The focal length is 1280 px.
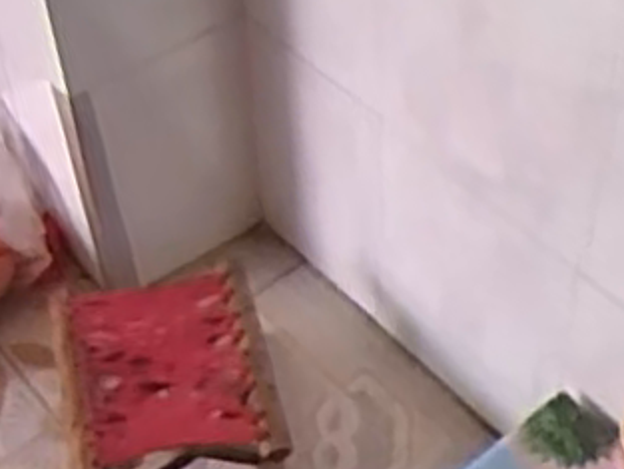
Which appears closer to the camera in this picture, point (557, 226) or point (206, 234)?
point (557, 226)

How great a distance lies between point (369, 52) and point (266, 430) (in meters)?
0.42

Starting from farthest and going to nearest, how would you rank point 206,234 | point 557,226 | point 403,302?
point 206,234
point 403,302
point 557,226

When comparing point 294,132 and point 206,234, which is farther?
point 206,234

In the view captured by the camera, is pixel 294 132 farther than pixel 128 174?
No

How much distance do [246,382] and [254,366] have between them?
0.085 feet

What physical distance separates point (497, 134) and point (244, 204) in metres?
0.41

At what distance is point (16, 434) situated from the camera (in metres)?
1.56

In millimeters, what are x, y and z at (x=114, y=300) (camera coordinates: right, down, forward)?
(-228, 76, 1503)

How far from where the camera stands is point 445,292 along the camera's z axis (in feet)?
4.92

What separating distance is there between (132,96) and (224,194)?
18.5cm

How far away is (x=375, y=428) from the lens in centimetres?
155.1

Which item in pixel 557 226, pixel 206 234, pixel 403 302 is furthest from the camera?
pixel 206 234

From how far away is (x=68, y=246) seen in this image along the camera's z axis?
1.70 meters

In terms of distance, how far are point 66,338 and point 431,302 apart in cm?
42.3

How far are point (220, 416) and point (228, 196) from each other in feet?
1.18

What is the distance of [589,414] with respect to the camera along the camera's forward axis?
4.352 ft

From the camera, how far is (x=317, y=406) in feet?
5.15

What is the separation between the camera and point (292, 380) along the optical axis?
1590 millimetres

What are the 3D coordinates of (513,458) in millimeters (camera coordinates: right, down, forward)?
(203, 225, 1286)

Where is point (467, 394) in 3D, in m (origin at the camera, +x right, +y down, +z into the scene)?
(0.187, 0.192, 1.537)

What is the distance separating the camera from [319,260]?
5.386ft

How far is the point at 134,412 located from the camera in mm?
1432
